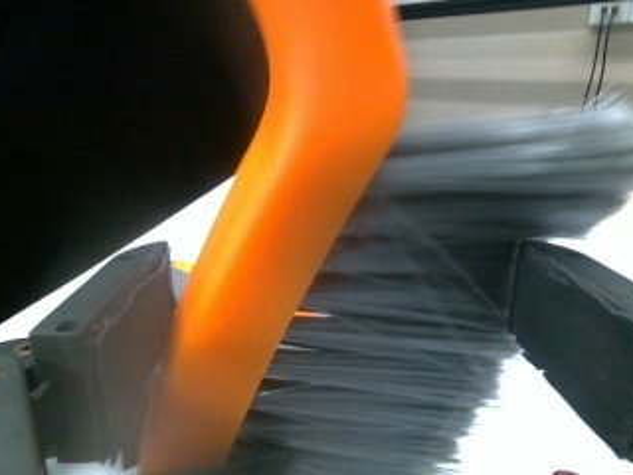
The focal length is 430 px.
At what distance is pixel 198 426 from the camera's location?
0.09m

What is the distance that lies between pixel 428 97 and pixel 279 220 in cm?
156.2

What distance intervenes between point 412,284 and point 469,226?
1.8cm

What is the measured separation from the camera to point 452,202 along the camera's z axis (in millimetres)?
93

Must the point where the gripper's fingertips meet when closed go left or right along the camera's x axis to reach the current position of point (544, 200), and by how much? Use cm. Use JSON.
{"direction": "right", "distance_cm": 4.3}

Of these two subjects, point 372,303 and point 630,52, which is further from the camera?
point 630,52

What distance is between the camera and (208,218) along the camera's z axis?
18.46 inches

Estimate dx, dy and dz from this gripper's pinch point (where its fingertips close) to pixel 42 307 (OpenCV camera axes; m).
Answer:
(-0.255, 0.058, 0.270)

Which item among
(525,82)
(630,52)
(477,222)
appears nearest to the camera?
(477,222)

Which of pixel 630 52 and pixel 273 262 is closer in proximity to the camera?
pixel 273 262

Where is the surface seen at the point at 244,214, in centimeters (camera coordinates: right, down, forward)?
(-1.2, -0.4, 7.4)

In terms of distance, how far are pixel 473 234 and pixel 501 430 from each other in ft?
0.56

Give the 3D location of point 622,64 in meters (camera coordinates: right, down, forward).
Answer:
(0.796, -0.452, 1.139)

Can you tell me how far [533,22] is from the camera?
3.962ft

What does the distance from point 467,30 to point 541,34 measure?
20.9cm

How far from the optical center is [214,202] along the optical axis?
0.50 m

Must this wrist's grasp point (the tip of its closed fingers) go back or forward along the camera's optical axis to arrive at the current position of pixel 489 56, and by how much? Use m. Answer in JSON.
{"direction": "forward", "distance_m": 1.208}

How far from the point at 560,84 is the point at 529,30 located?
176 millimetres

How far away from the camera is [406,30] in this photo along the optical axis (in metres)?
1.43

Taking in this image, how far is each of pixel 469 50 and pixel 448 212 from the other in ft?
4.75

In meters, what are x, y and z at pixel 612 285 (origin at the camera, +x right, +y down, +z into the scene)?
(0.051, 0.008, 0.076)

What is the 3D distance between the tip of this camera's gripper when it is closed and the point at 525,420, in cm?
17.6

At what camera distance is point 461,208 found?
0.308 ft

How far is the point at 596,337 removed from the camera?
0.07 meters

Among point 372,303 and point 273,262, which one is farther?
point 372,303

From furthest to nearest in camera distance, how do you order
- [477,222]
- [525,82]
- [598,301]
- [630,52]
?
[525,82] → [630,52] → [477,222] → [598,301]

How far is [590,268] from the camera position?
82 mm
